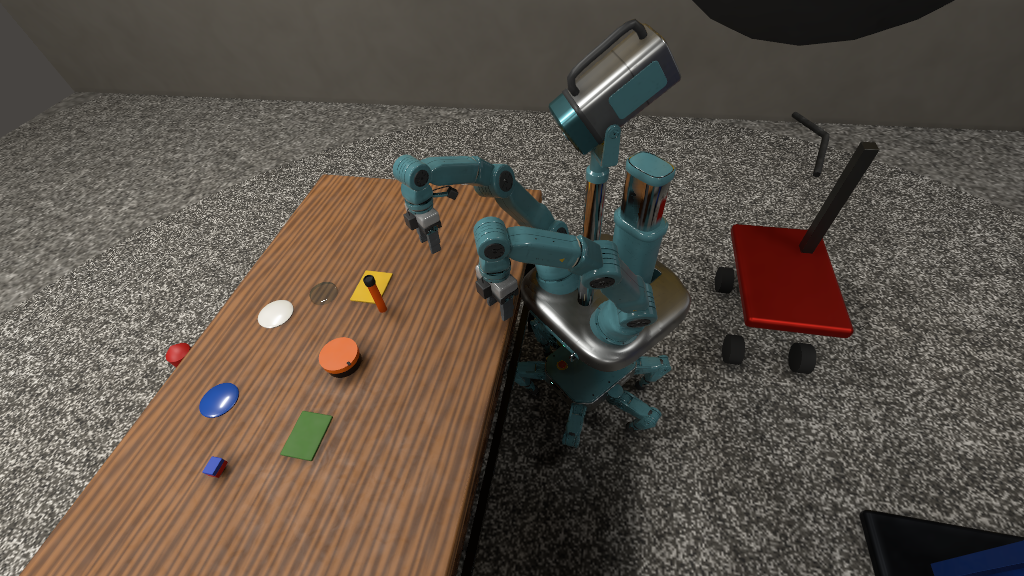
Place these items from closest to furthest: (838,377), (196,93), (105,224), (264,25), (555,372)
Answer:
(555,372), (838,377), (105,224), (264,25), (196,93)

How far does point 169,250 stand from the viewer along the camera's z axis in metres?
2.952

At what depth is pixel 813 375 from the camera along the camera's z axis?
2094 millimetres

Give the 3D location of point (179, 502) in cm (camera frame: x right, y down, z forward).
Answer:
(-79.8, 51.5, 107.2)

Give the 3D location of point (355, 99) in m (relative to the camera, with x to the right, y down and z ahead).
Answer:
(-1.418, -1.708, 4.045)

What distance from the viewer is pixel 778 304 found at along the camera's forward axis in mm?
1868

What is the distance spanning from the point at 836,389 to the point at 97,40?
6311 mm

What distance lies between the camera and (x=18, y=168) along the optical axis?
12.254 feet

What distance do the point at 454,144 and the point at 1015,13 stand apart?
142.88 inches

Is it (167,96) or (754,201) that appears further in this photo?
(167,96)

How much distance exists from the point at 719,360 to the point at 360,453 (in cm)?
174.7

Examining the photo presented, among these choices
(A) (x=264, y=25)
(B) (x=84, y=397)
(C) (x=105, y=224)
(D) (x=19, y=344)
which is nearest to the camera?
(B) (x=84, y=397)

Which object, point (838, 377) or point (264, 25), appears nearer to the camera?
point (838, 377)

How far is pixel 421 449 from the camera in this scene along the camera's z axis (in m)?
1.117

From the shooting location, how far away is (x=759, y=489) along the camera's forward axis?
1796mm

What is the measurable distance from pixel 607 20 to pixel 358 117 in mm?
2192

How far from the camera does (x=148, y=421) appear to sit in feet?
3.986

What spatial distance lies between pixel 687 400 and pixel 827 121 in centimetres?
272.6

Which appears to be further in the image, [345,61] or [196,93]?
[196,93]

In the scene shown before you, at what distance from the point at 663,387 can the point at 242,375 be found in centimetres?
171.4

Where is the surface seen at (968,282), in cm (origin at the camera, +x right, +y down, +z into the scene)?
(242.7, -2.9, 237.4)

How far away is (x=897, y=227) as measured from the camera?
8.728ft

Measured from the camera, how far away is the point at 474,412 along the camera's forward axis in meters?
1.170
